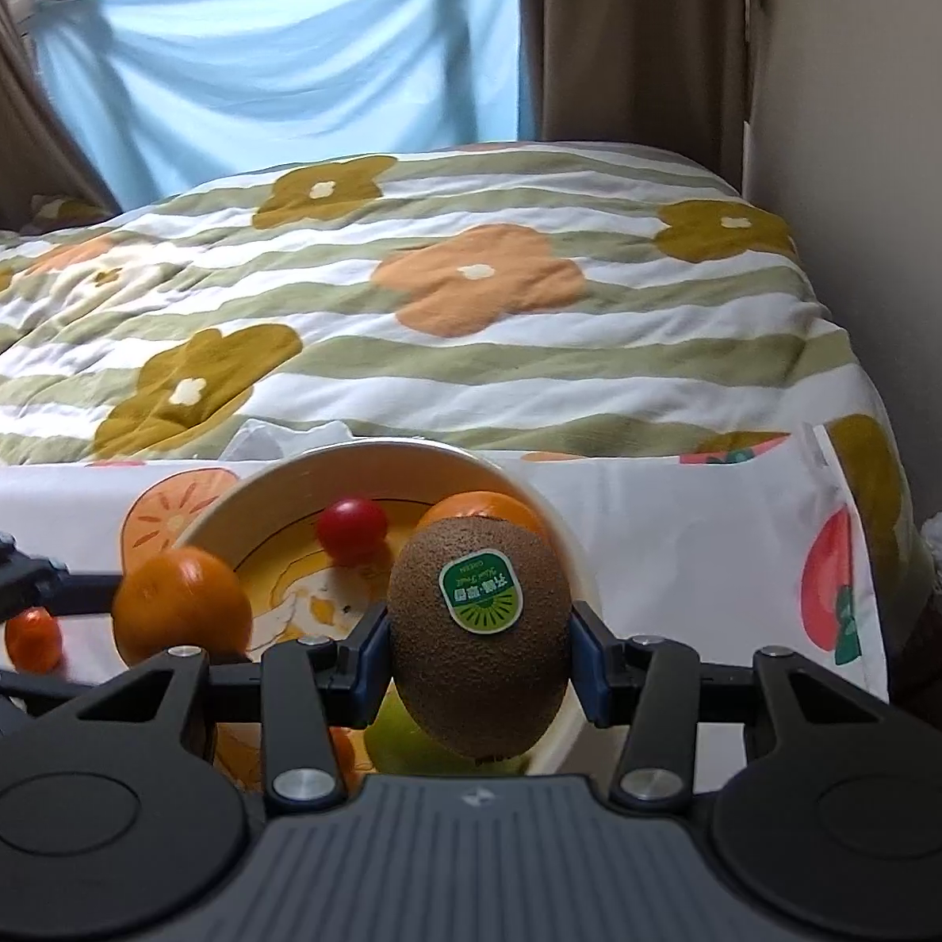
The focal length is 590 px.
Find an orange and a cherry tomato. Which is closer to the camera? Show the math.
Orange: at (183, 595), depth ≈ 19.0 cm
Cherry tomato: at (350, 531), depth ≈ 26.7 cm
Comparison: 19.0 < 26.7
Closer: orange
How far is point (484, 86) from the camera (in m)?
1.243
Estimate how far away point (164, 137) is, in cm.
126.2
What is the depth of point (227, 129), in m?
1.271
